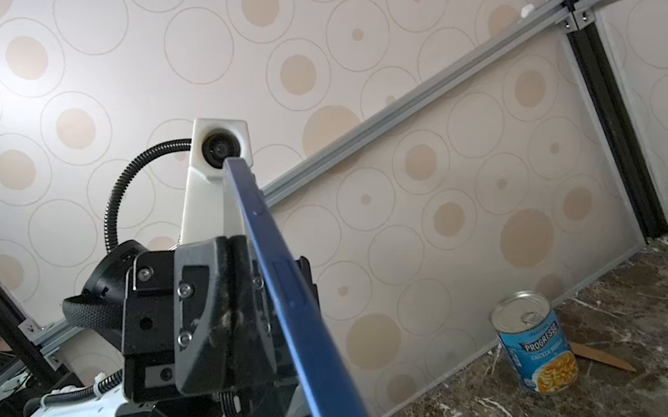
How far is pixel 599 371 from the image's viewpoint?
58.0cm

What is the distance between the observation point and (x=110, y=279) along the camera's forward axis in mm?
260

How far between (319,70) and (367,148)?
0.142 m

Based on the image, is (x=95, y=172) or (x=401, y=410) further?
(x=401, y=410)

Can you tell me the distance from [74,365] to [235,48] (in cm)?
56.1

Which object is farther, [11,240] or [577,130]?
[577,130]

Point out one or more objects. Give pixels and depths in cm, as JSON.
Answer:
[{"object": "small brown scrap", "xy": [600, 356], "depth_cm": 59.4}]

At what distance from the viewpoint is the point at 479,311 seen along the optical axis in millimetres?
774

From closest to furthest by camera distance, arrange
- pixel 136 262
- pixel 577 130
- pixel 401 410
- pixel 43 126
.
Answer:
pixel 136 262 < pixel 43 126 < pixel 401 410 < pixel 577 130

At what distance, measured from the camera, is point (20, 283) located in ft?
2.031

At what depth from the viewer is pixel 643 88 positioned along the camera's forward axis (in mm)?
678

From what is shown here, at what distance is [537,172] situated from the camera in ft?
2.457

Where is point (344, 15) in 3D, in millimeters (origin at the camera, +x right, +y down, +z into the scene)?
(15, -285, 646)

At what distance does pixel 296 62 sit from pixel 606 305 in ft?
2.015

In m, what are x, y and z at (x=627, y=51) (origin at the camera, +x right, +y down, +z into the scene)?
(0.460, -0.231, 0.669)

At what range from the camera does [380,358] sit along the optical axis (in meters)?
0.754

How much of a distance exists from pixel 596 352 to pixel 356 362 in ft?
1.229

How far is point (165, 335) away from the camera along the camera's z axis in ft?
0.659
